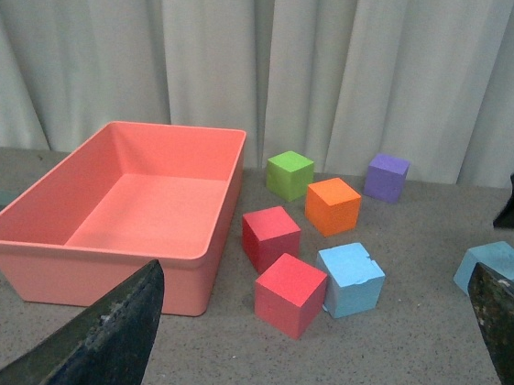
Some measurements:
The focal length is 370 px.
[request] Range to the purple cube at <387, 170>? Reply in plain English.
[reply] Looks like 629 millimeters.
[request] Set the gripper width for the purple cube at <387, 170>: how wide is it? Reply in plain English.
[reply] About 64 millimeters, judging by the image.
